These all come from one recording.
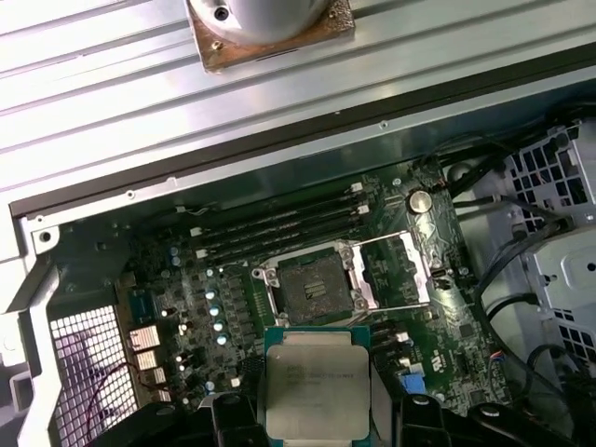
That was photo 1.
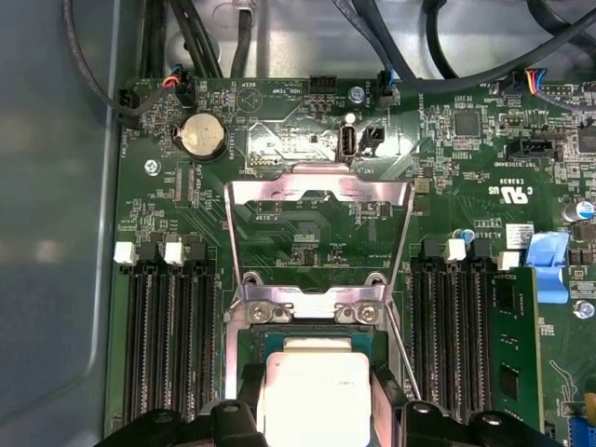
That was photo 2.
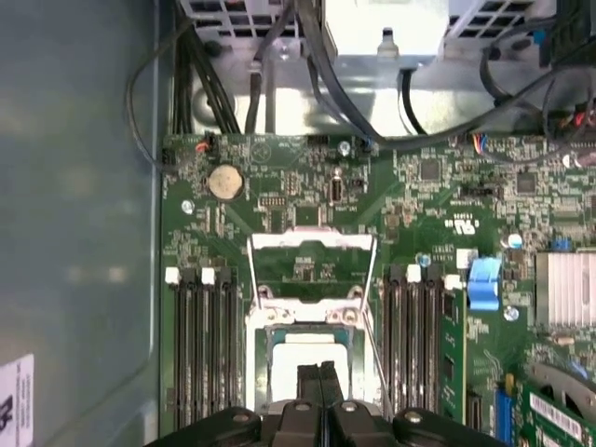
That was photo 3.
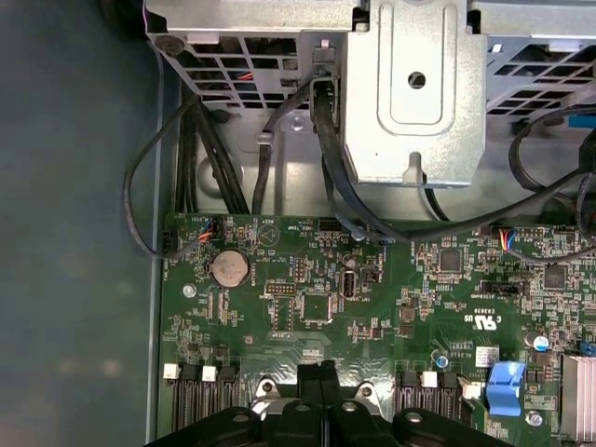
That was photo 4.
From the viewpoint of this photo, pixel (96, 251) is 15.0 centimeters away.
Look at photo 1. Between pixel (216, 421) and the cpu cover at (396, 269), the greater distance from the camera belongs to the cpu cover at (396, 269).
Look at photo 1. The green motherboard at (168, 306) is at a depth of 33.5 centimeters.
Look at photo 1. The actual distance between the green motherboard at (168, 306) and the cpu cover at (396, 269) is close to 21.0 centimeters.
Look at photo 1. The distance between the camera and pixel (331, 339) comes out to 15.6 centimeters.
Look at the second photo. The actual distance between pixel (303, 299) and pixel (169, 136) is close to 9.6 centimeters.
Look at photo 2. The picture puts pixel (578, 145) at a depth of 17.1 centimeters.
